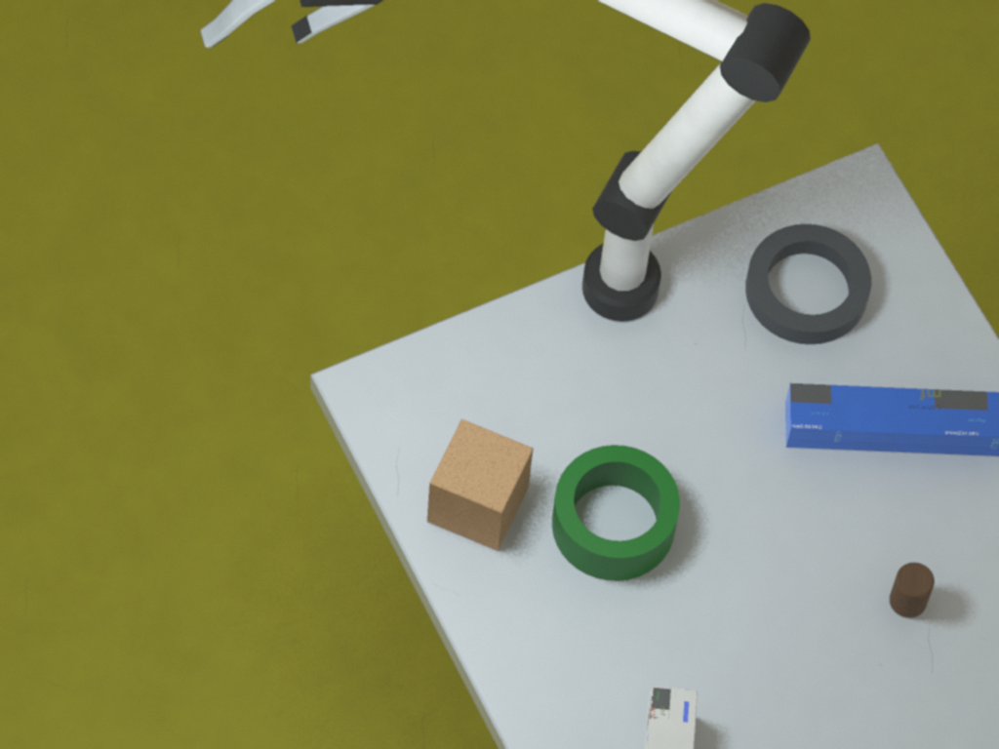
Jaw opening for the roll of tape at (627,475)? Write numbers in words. Eleven centimetres
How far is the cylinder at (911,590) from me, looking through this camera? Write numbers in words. Three hundred twenty-two centimetres
